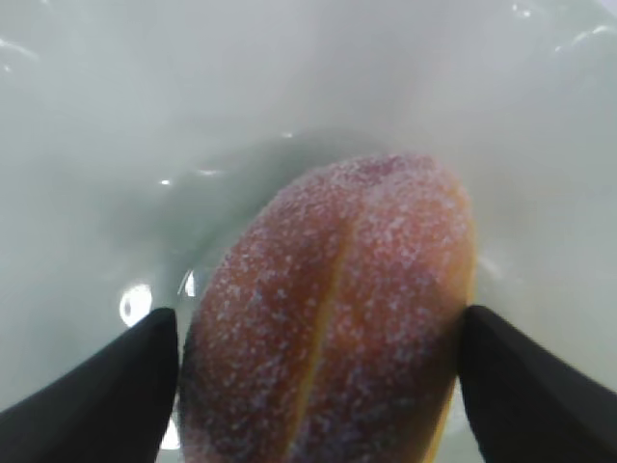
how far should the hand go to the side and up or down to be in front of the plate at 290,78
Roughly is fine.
1 cm to the left, 6 cm up

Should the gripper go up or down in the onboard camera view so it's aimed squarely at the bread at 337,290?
Up

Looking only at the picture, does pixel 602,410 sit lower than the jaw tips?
Yes

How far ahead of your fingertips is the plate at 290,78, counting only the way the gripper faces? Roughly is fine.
4 cm

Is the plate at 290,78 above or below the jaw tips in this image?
Above

